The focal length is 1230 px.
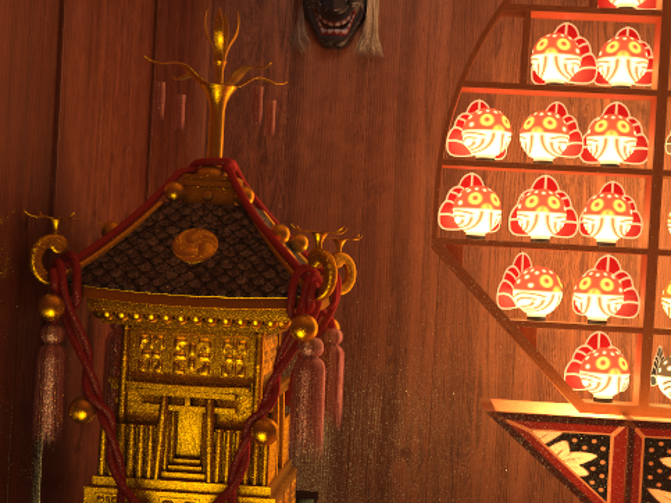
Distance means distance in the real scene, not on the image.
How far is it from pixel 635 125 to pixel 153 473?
181 centimetres

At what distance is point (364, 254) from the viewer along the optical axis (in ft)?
13.4

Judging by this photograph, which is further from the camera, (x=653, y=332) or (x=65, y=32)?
(x=653, y=332)

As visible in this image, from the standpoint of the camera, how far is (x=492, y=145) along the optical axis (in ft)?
11.3

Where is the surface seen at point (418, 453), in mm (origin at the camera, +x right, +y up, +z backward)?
(278, -673, -4060)

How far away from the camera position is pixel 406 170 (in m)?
4.08

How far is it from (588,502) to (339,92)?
1.60 metres

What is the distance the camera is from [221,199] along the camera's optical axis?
8.36 ft

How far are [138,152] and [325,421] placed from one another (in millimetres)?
914

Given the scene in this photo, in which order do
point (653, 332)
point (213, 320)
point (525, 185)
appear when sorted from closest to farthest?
point (213, 320)
point (653, 332)
point (525, 185)

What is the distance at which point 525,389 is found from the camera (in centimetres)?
403

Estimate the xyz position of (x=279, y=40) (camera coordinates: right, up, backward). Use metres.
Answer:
(-0.18, 0.70, -4.12)

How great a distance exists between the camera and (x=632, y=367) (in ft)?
13.2

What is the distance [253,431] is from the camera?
232 cm

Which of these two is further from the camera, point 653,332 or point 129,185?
point 653,332

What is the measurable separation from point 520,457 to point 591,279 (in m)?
0.87

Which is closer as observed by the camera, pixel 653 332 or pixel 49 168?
pixel 49 168

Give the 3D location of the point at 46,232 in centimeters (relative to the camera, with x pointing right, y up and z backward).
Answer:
(-58, 4, -249)

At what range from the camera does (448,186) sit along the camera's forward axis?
4067 millimetres

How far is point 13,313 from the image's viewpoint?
232cm

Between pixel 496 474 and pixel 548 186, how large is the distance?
1.05m

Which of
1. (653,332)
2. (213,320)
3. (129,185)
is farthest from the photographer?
(653,332)

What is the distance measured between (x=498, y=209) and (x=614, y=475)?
2.62ft
